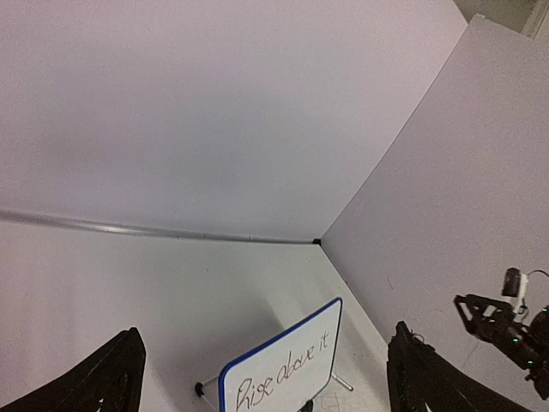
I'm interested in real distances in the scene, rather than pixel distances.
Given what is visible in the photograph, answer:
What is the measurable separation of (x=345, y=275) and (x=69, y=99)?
3.056 ft

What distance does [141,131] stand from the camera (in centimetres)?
53.3

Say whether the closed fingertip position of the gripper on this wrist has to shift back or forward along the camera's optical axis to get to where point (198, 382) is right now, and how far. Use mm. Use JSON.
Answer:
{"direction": "forward", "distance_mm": 337}

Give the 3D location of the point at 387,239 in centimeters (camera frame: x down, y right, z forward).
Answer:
(12.2, 37.4, 85.4)

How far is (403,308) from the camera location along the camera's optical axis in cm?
76.7

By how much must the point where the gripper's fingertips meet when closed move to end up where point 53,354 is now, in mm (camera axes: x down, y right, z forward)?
(191, -339, 239)

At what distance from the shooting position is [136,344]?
0.094 meters

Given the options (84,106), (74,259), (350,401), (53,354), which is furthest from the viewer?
(350,401)

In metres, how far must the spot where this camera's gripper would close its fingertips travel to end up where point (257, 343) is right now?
0.533

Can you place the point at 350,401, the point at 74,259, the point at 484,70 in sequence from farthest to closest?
the point at 484,70, the point at 350,401, the point at 74,259

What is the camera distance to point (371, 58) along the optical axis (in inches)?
24.74

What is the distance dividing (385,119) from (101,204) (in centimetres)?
79.3

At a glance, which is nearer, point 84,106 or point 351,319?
point 84,106

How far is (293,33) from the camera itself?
0.522 meters

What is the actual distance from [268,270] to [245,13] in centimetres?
62.2

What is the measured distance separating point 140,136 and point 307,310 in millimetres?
580

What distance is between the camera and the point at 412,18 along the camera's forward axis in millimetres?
583

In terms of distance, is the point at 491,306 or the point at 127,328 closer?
the point at 491,306

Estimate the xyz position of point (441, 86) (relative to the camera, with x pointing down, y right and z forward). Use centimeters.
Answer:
(-35.4, 53.9, 74.7)

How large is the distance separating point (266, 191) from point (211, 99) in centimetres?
31.4

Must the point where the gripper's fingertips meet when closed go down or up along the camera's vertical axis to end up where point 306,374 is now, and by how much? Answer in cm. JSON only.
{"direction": "down", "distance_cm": 24.9}

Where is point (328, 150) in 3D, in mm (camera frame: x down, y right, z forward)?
(-137, 169, 780)

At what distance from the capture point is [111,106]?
47.3cm

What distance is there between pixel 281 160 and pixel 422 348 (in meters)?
0.677

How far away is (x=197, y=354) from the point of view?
18.96 inches

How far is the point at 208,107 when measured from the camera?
0.562 m

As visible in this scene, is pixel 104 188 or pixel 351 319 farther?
pixel 351 319
